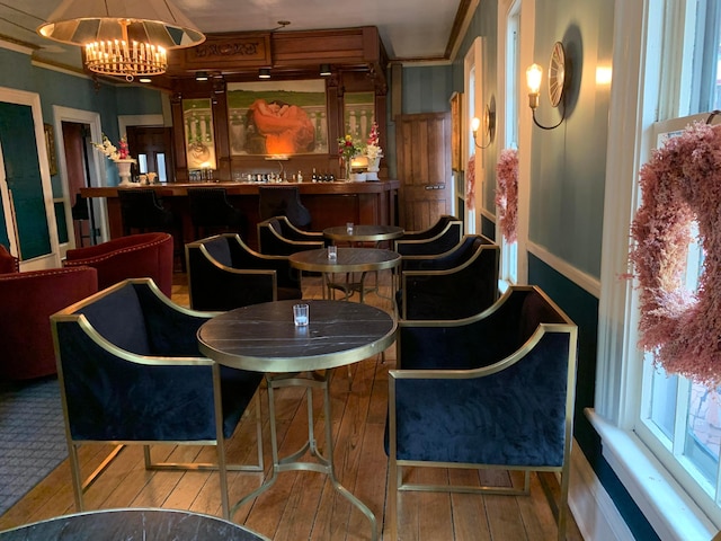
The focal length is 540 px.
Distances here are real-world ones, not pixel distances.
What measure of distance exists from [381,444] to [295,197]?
3.52m

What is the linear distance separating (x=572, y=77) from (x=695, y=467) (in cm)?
152

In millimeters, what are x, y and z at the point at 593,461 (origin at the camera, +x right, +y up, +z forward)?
(836, -686, 1933)

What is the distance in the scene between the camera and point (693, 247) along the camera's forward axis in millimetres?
1407

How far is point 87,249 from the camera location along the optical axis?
14.6ft

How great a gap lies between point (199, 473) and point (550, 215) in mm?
1966

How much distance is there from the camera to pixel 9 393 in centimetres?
326

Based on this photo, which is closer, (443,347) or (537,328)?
(537,328)

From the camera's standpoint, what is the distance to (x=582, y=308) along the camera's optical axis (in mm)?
2068

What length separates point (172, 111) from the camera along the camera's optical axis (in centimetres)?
871

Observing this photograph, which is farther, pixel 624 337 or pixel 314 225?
pixel 314 225

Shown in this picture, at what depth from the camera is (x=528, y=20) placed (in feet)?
9.31

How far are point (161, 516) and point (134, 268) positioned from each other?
336cm

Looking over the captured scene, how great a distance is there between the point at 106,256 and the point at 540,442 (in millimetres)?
3417

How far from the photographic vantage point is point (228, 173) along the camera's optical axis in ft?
28.7

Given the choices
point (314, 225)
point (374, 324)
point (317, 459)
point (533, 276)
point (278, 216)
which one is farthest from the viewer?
point (314, 225)

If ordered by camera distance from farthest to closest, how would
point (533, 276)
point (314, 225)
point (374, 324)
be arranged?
point (314, 225) → point (533, 276) → point (374, 324)

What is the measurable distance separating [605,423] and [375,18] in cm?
538

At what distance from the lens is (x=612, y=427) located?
1.75 meters

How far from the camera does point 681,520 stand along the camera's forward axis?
4.18 feet

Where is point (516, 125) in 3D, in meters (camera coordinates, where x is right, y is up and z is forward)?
(1.10, 1.02, 3.79)

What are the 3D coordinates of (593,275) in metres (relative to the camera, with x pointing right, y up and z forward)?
(0.84, -0.02, 1.94)

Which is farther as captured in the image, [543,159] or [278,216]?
[278,216]
